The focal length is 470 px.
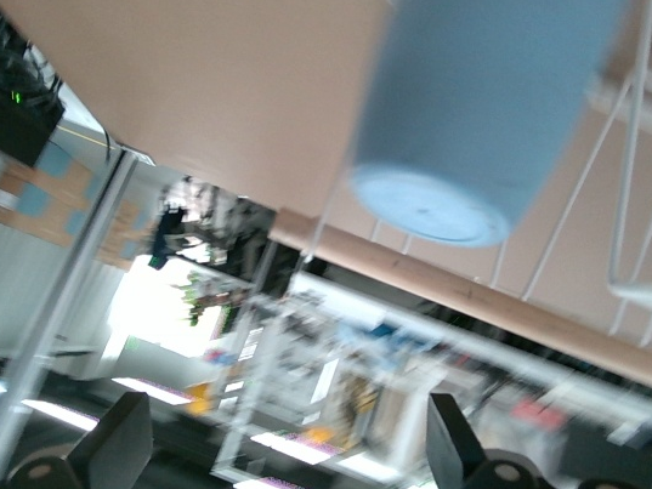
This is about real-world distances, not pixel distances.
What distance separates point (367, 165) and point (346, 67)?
0.27 m

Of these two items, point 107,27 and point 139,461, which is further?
point 107,27

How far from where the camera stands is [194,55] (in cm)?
44.5

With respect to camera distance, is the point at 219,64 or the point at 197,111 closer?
the point at 219,64

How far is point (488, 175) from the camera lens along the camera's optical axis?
0.12 metres

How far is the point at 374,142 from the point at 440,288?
80 mm

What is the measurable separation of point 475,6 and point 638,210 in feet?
1.27

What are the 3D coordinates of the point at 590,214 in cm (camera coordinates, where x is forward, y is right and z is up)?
(46.4, 26.0, 3.0)

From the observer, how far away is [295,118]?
1.631 ft

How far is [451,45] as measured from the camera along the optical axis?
0.12m

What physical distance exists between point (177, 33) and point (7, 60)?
0.31m

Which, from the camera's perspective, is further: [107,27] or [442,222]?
[107,27]

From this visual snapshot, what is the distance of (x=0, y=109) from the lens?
0.70 meters

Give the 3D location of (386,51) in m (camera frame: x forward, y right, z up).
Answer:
(0.145, 0.019, 0.060)

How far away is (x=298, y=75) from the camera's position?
415 millimetres

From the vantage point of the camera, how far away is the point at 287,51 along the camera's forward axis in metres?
0.38

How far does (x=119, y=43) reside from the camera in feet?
1.56

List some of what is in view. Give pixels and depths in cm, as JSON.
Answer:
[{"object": "cup", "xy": [489, 80], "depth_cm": 11.9}]
